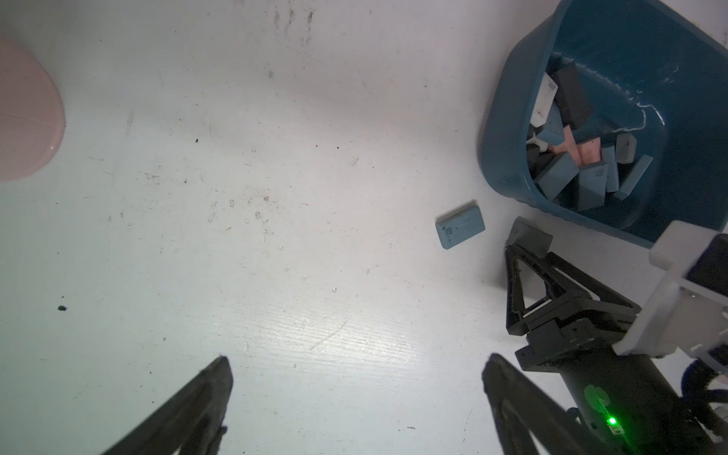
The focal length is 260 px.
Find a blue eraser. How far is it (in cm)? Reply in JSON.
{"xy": [592, 173], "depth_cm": 25.0}
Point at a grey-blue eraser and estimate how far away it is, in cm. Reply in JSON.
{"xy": [463, 225], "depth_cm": 24.6}
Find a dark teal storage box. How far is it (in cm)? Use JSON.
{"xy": [653, 67], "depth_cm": 23.6}
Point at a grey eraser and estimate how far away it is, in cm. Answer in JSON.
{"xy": [625, 150], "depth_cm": 25.1}
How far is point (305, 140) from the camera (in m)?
0.217
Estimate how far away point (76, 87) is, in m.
0.181
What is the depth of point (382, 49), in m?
0.220
